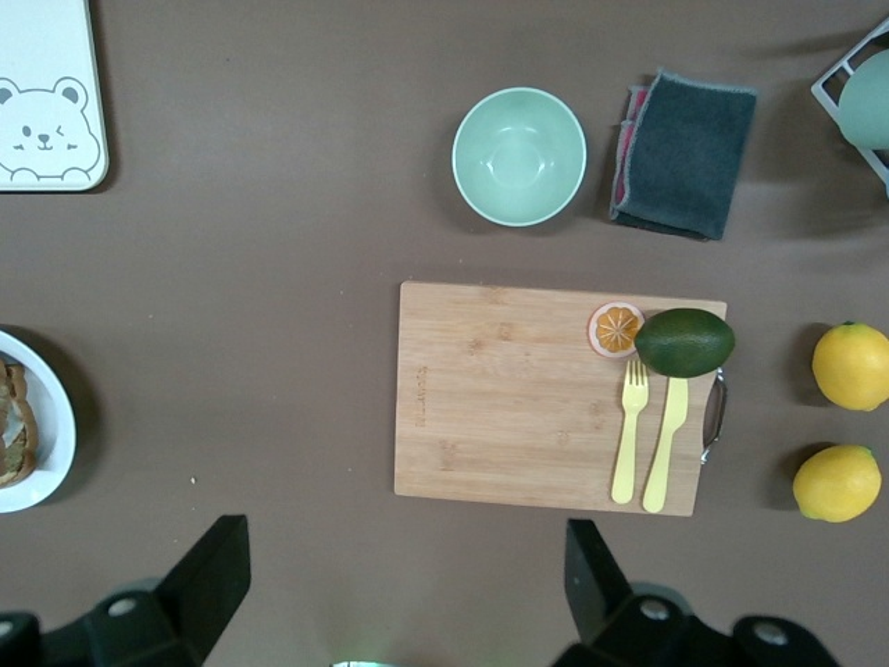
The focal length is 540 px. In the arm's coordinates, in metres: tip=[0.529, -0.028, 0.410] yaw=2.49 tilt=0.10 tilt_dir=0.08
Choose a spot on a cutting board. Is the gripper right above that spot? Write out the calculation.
Cutting board: pixel (514, 396)
Where the gripper would land: (461, 324)
Offset right in the image ≈ 0.055 m
Offset up in the image ≈ -0.077 m
Image right, in the arm's axes = (cos(yaw), sin(yaw)) = (cos(2.49), sin(2.49)) = (-0.795, 0.606)
Image up, in the arm's axes = (-sin(yaw), cos(yaw)) = (-0.606, -0.795)
Move = offset right * image right + offset up * image up = 0.055 * (-0.795, 0.606) + (-0.077) * (-0.606, -0.795) = (0.003, 0.095) m
New position = tip + move = (0.529, -0.028) + (0.003, 0.095) = (0.532, 0.067) m
Length of the move = sqrt(0.003^2 + 0.095^2) = 0.095 m
Lined up (within 0.02 m)? 0.095 >= 0.02, so no
